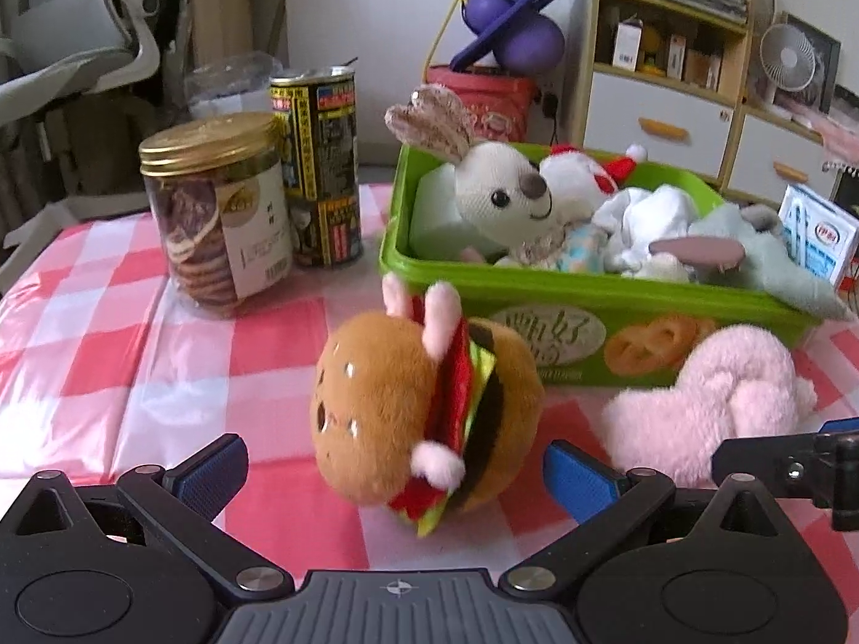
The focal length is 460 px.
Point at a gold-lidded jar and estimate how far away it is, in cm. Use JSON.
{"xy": [213, 178], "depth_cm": 21.4}
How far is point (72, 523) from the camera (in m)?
0.064
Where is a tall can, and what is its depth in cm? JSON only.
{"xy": [312, 103], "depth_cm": 23.4}
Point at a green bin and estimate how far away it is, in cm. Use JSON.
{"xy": [589, 328], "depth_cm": 19.3}
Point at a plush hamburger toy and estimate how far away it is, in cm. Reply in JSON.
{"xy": [428, 400], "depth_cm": 13.0}
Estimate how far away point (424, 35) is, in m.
1.043
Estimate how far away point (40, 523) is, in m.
0.068
